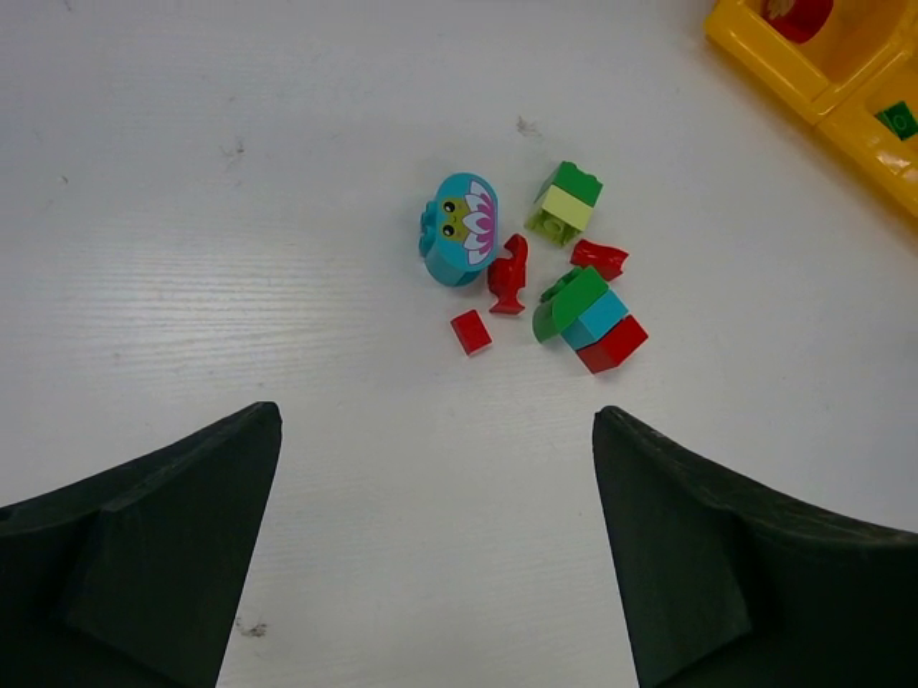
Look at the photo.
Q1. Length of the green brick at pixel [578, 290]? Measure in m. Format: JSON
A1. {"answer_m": 0.054}

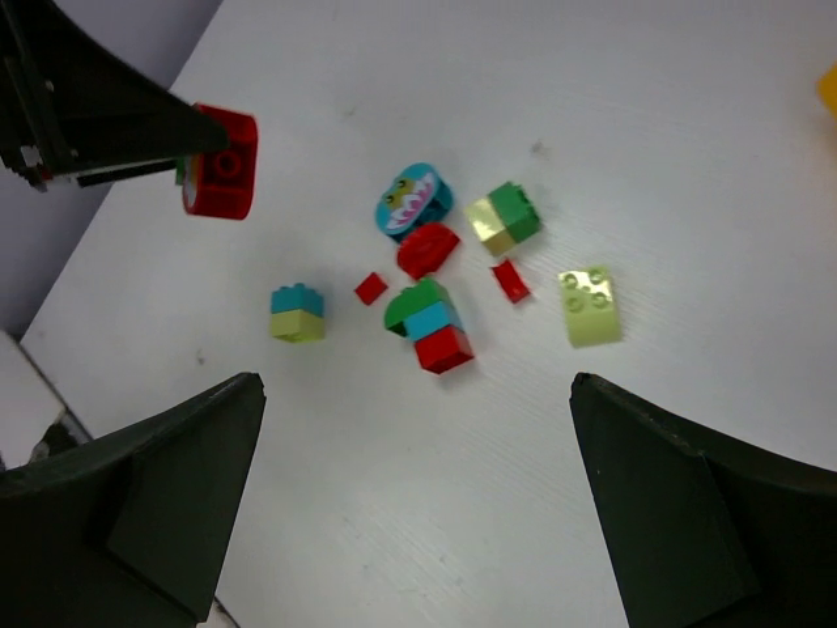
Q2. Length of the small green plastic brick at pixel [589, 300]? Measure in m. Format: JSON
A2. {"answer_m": 0.048}

